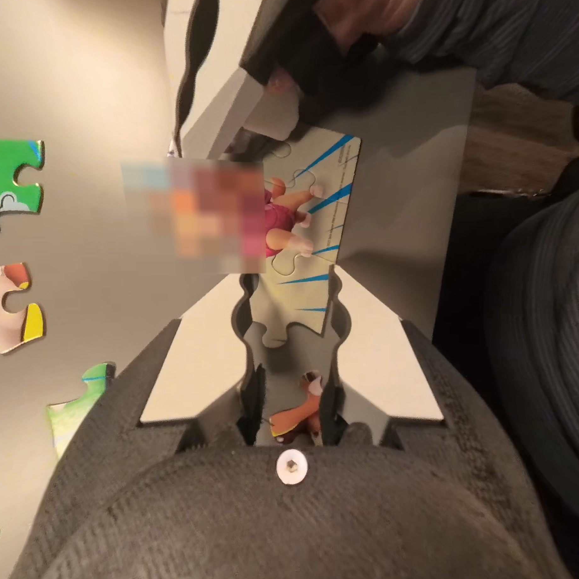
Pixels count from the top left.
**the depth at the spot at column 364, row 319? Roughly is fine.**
4 in

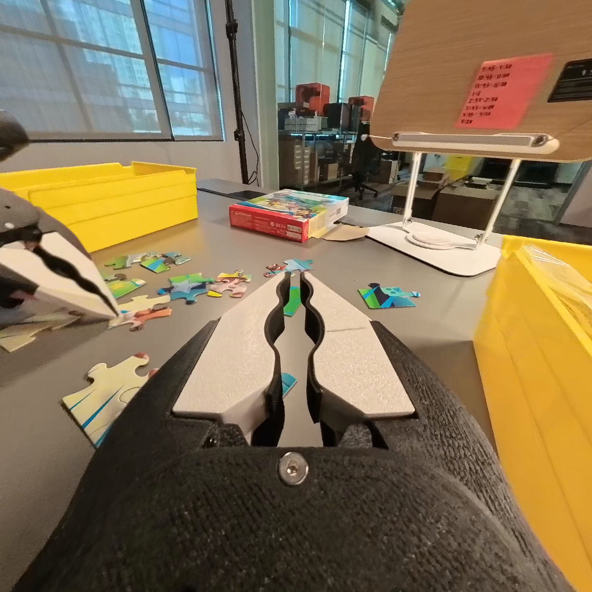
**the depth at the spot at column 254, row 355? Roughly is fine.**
3 in

